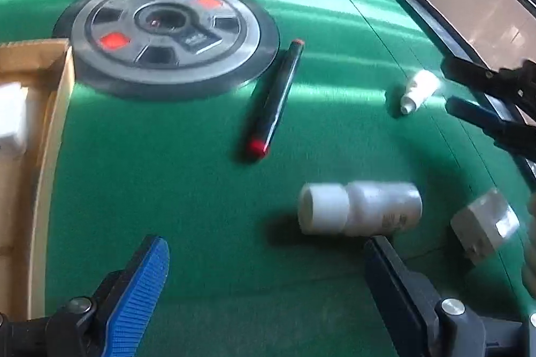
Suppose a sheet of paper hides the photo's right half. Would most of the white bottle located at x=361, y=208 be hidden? yes
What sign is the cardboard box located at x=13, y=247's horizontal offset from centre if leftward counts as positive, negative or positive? positive
